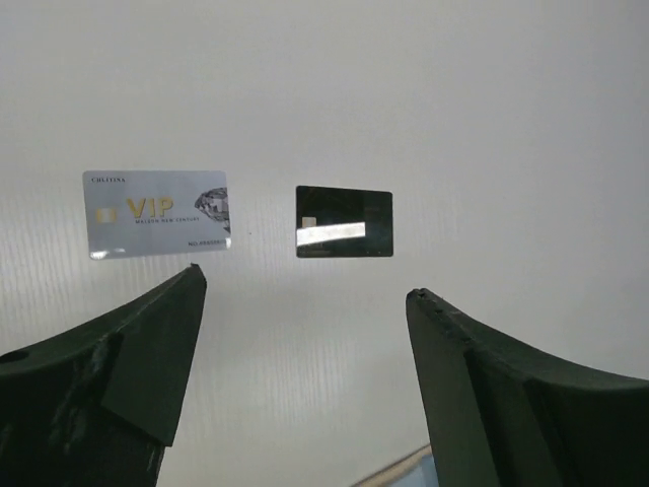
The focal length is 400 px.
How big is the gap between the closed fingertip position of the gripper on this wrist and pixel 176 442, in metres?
0.064

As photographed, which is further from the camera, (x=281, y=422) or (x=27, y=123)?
(x=281, y=422)

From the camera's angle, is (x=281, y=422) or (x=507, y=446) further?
(x=281, y=422)

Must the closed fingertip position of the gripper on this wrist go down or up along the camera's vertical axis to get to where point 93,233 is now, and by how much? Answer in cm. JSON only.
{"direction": "up", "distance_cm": 2.7}

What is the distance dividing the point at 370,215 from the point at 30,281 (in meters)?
0.225

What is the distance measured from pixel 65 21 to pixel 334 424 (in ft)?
1.027

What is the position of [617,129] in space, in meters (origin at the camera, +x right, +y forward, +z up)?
(0.341, 0.462, 0.140)

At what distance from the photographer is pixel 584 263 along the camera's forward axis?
1.415ft

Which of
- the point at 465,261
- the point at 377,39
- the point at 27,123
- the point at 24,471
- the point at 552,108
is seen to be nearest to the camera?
the point at 24,471

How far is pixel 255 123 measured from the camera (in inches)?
10.78

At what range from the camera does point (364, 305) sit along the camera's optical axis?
0.310m

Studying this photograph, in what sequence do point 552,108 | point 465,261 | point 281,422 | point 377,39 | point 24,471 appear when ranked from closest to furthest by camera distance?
1. point 24,471
2. point 281,422
3. point 377,39
4. point 465,261
5. point 552,108

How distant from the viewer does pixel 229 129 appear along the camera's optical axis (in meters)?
0.266

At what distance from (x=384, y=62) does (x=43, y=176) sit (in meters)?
0.255

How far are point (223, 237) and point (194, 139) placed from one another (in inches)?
2.61

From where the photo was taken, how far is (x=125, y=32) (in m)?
0.239

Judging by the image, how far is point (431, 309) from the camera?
11.7 centimetres

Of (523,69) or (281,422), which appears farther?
(523,69)

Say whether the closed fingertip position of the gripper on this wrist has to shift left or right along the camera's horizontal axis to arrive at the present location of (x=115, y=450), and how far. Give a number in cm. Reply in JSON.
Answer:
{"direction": "left", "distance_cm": 3.7}

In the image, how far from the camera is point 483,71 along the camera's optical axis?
0.369 metres

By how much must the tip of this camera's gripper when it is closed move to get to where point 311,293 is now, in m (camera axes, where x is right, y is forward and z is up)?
(-0.005, 0.142, -0.014)

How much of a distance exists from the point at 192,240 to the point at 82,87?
108 millimetres

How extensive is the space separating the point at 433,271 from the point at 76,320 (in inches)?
10.32

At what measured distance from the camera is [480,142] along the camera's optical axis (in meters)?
0.366

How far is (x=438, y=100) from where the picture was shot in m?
0.344

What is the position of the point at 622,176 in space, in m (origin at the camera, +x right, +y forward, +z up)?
(0.349, 0.465, 0.086)

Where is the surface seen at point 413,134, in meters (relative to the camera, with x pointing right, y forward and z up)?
(0.072, 0.332, 0.096)
